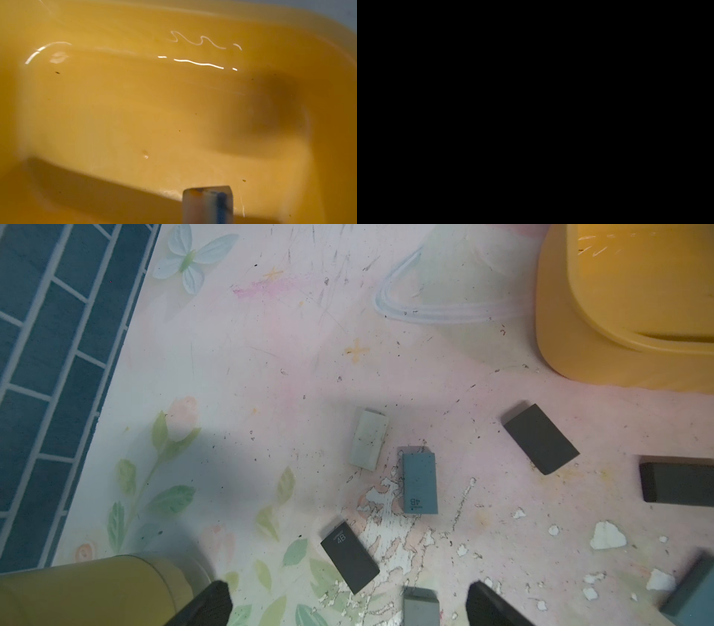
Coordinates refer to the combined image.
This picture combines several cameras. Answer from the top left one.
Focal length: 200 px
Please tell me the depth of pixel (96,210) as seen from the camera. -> approx. 6.9 inches
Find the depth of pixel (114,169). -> approx. 6.6 inches
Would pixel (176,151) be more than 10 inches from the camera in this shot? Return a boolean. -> false
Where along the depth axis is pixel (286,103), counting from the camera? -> approx. 4.9 inches
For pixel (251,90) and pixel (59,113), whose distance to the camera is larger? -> pixel (59,113)
